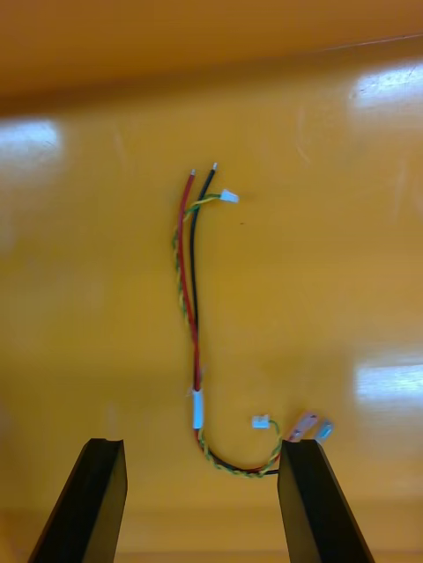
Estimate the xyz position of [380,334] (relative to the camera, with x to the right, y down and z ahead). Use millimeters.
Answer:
(82, 25, 161)

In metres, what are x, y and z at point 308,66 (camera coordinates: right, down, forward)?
(0.038, -0.078, 0.125)

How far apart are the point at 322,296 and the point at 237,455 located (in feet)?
0.332

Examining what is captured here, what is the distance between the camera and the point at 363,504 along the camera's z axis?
0.198m

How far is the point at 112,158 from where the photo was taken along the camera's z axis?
5.48 inches

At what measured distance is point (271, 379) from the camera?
172mm

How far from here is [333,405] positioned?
17.6 cm

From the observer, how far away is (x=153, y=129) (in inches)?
5.30

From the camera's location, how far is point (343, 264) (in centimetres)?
15.0

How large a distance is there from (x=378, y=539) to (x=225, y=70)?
0.870ft

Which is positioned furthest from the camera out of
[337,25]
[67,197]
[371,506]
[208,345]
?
[371,506]

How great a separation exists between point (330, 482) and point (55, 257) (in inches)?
5.30

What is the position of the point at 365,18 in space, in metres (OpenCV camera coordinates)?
(0.054, -0.088, 0.115)

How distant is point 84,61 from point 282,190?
86 millimetres

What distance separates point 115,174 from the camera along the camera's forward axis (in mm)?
141

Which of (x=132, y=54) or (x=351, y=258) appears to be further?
(x=351, y=258)

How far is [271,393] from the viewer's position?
0.174 meters

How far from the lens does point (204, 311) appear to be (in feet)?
0.527

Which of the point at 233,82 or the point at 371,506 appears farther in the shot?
the point at 371,506

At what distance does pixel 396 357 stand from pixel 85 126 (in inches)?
6.73

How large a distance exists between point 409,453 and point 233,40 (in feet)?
0.697

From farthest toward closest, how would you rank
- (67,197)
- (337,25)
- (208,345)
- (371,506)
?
(371,506) → (208,345) → (67,197) → (337,25)
